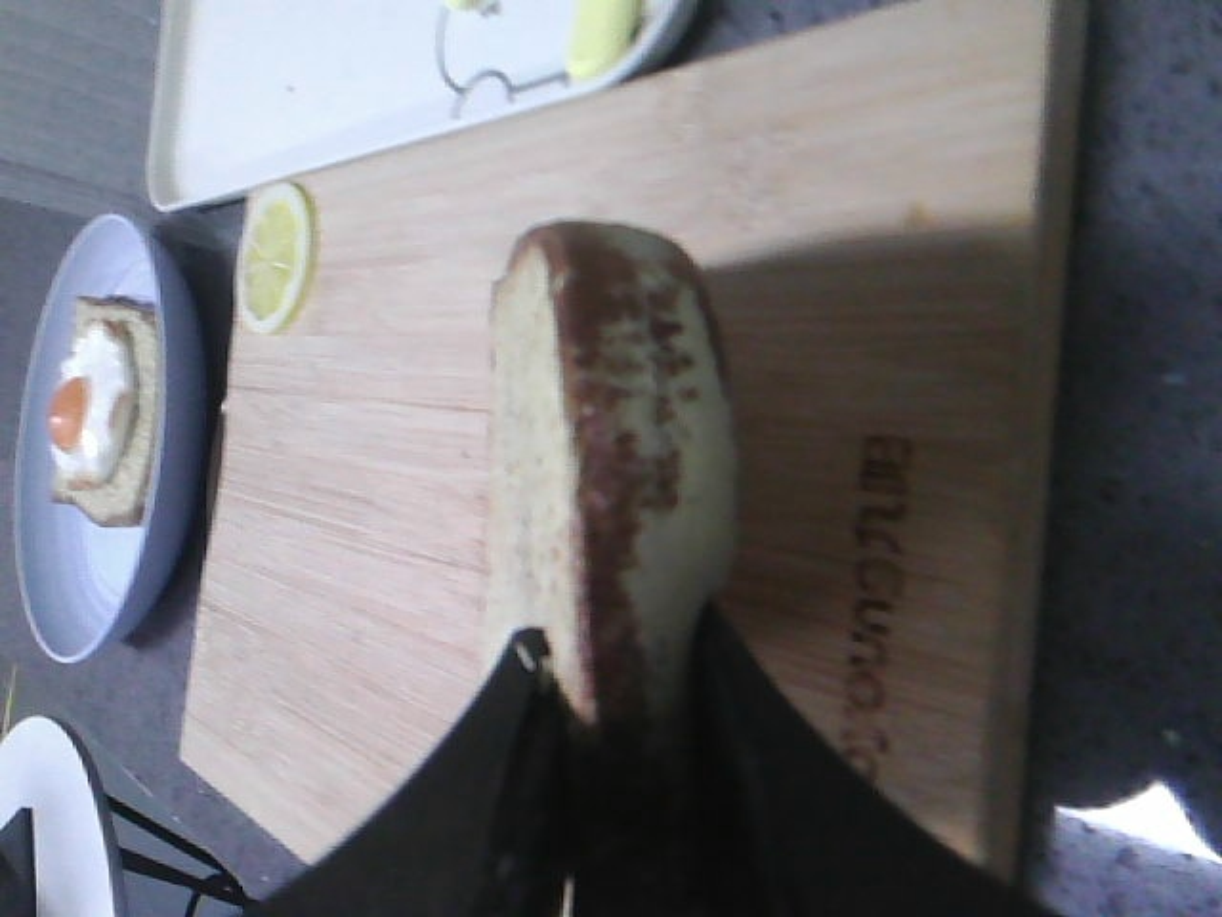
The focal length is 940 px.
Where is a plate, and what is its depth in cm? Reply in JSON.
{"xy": [90, 577], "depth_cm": 52.2}
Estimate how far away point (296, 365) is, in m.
0.35
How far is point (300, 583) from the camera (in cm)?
33.4
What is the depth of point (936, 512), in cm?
17.3
